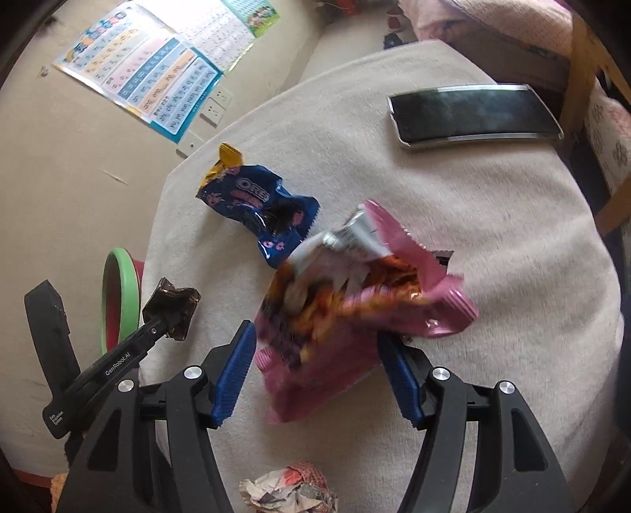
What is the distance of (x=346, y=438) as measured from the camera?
0.14 m

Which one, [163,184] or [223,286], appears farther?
[163,184]

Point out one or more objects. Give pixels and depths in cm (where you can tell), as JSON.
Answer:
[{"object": "blue Oreo wrapper", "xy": [260, 209], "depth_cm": 20.6}, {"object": "phone", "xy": [473, 111], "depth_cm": 14.2}, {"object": "crumpled paper ball", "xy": [292, 493]}, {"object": "green-rimmed red bin", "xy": [120, 300]}, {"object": "pink bag", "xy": [355, 316], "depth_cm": 9.5}]

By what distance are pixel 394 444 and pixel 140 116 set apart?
86.2 cm

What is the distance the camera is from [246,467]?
6.31 inches

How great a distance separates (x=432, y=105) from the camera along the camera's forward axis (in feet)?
0.53

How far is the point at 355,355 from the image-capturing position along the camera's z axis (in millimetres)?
110

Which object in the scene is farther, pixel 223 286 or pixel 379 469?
pixel 223 286

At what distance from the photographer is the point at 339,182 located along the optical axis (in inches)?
7.75

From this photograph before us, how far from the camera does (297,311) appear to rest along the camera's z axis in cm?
11.6

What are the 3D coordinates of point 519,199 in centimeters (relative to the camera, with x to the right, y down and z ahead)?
(14.3, -4.7, 12.1)

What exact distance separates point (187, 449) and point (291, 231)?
16.6 cm

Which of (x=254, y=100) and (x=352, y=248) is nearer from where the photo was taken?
(x=352, y=248)

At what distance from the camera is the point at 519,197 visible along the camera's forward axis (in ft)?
0.40

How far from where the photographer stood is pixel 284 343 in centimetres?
12.5

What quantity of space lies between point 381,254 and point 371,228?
11 mm

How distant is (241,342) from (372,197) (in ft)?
0.46

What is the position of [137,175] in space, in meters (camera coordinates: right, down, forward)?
(-0.503, -0.253, 0.511)
